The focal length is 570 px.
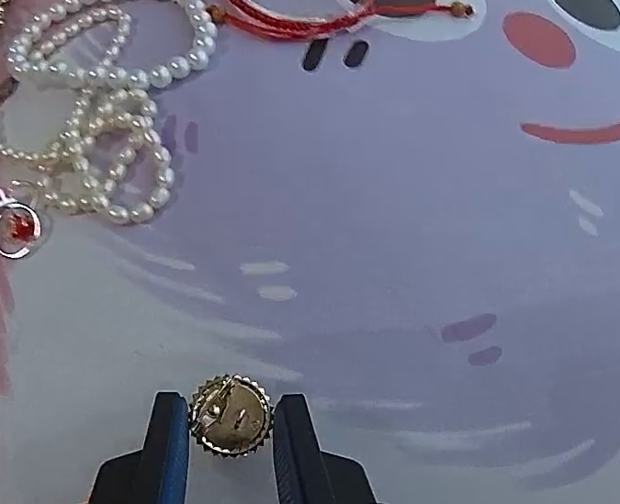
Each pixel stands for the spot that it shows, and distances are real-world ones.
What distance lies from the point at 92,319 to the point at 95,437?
0.03 m

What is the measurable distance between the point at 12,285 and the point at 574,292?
172 mm

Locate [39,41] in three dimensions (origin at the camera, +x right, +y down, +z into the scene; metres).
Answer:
(-0.106, -0.086, 0.197)

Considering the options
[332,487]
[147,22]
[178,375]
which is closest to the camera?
[332,487]

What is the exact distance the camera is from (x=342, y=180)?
0.572ft

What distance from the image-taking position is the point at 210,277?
0.516ft

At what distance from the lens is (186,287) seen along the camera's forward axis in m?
0.15

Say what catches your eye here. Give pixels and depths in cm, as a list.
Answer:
- pearls (109, 104): 17.2 cm
- table (386, 243): 16.6 cm
- red stone (17, 229): 15.9 cm
- small round gold brooch (231, 422): 13.0 cm

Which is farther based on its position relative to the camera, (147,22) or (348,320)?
(147,22)

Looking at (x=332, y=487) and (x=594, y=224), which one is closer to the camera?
(x=332, y=487)

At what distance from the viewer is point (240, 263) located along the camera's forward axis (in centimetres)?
16.0

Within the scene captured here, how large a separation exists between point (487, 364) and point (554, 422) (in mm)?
27

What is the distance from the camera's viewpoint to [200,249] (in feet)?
0.53

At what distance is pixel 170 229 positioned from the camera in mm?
163

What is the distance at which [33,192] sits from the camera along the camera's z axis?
164 millimetres

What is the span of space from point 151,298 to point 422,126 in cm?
10.5

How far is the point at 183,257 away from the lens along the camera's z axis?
0.16 meters

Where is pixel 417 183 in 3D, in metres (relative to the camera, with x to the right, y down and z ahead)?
(0.034, -0.022, 0.176)
